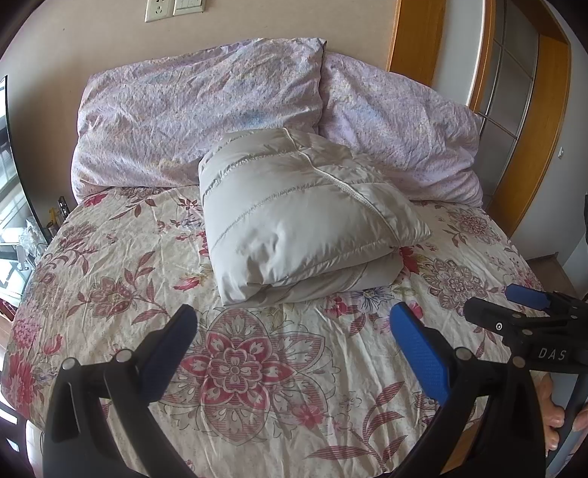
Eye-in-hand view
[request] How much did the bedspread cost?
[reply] Can't tell from the photo
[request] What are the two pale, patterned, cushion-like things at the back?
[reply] Pillows
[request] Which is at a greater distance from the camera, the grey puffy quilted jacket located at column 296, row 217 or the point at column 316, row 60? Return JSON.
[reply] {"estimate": "point at column 316, row 60"}
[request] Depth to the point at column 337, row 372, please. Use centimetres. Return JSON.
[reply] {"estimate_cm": 21.7}
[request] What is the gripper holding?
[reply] Nothing, it looks empty
